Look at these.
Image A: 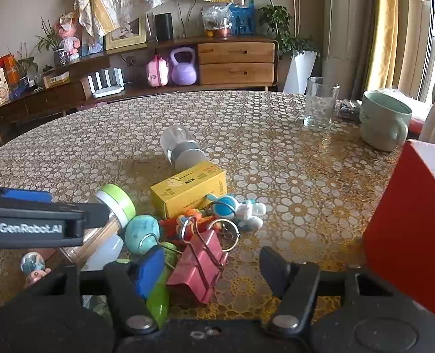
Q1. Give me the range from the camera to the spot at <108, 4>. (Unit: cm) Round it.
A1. 135

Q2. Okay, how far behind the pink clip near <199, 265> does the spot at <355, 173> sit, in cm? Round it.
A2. 12

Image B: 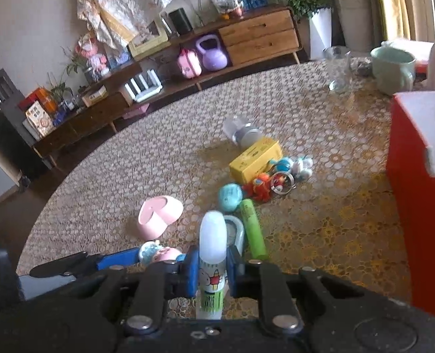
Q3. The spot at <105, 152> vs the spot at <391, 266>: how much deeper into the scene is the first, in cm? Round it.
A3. 42

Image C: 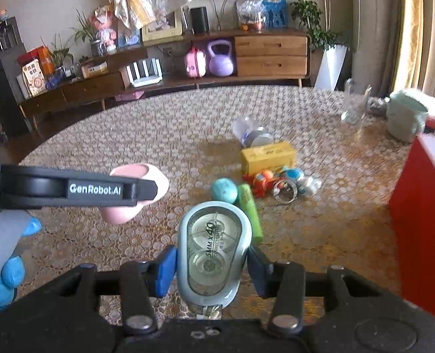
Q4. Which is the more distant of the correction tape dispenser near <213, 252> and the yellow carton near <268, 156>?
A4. yellow carton

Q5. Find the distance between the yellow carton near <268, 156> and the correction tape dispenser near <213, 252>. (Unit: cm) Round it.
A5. 21

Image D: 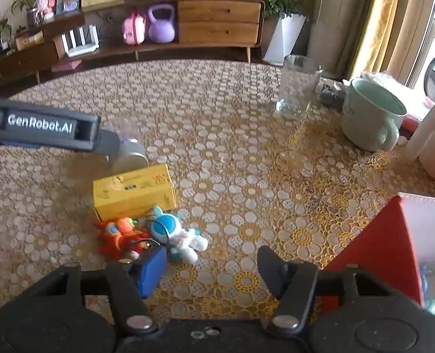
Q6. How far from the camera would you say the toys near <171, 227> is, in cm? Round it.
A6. 19

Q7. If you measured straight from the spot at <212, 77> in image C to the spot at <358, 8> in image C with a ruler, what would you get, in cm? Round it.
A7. 121

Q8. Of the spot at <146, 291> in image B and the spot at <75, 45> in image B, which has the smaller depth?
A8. spot at <146, 291> in image B

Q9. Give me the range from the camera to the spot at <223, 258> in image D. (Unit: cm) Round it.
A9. 19

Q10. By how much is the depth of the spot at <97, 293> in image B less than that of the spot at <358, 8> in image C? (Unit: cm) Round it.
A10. 116

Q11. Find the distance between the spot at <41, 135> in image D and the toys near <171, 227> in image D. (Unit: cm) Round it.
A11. 12

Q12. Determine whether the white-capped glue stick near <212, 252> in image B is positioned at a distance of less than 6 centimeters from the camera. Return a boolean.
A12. False

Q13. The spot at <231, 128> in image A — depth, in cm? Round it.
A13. 39

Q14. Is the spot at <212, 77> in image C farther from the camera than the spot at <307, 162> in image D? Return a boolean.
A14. True

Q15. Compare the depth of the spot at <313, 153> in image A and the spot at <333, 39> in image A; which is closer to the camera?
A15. spot at <313, 153> in image A

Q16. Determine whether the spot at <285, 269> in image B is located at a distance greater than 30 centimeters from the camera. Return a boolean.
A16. False

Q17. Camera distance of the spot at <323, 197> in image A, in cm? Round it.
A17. 25

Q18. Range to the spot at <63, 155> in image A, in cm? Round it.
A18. 36

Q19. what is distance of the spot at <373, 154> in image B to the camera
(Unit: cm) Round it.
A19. 29

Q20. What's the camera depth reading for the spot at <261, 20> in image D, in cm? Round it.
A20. 132

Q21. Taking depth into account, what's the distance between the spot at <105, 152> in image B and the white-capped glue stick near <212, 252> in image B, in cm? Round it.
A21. 58

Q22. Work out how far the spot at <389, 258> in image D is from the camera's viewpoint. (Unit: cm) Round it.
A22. 10

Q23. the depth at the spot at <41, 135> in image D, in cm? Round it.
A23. 9

